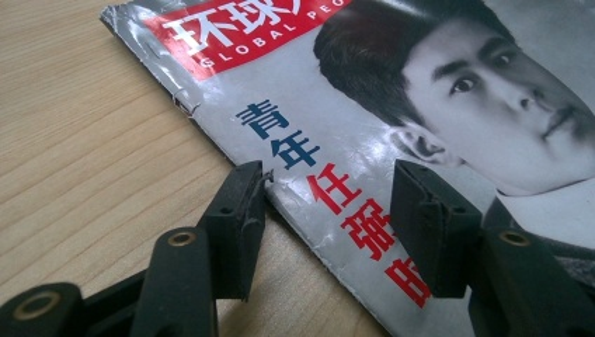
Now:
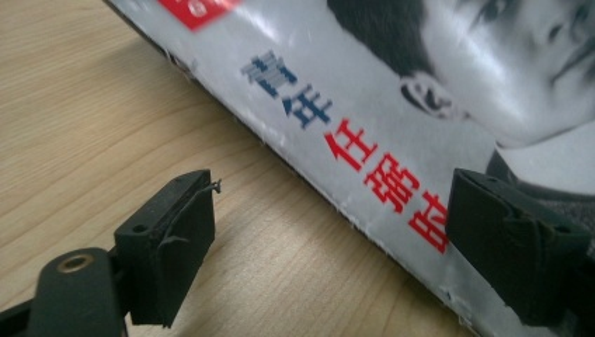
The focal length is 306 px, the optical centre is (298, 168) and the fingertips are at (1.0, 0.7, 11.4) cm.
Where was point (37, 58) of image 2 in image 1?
[41, 30]
